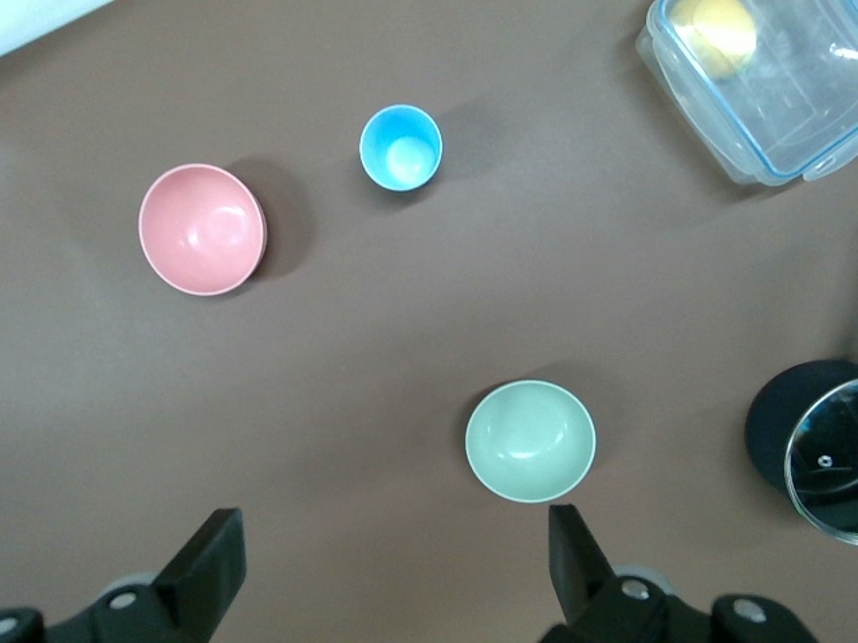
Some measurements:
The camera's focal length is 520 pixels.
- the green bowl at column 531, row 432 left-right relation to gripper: Right
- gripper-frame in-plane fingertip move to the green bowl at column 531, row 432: 12.7 centimeters right, 11.2 centimeters down
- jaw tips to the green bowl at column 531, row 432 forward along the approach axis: 41.3 centimeters
